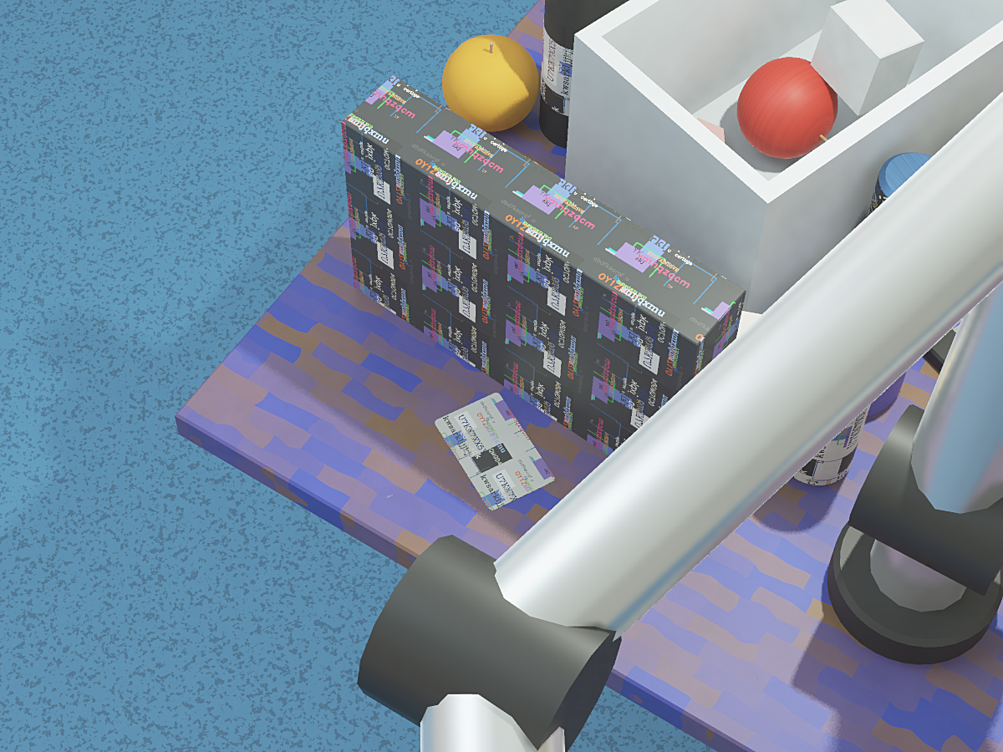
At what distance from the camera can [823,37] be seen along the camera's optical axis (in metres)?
1.490

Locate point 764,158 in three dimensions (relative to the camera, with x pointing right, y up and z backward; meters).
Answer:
(0.211, 0.175, -1.562)

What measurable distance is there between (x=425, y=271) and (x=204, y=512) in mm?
1076

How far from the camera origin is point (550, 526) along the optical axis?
36.75 inches

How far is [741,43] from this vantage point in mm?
1561

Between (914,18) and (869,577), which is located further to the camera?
(914,18)

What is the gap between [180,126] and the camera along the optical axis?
2.737 metres

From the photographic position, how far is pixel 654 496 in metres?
0.918

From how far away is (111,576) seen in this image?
2348 millimetres

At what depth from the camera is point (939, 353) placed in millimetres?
1446

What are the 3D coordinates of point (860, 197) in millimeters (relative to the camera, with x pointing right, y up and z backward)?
(264, 131, -1431)

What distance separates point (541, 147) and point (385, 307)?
0.657 feet

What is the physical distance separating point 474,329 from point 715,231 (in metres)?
0.187

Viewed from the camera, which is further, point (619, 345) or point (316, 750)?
point (316, 750)

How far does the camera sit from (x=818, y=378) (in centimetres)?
92.1

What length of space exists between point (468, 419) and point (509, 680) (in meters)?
0.536

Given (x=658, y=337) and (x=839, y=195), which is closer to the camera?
(x=658, y=337)

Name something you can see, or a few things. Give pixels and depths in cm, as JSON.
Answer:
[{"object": "card", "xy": [494, 451], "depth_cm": 141.0}, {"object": "block", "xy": [866, 53], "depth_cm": 145.3}]
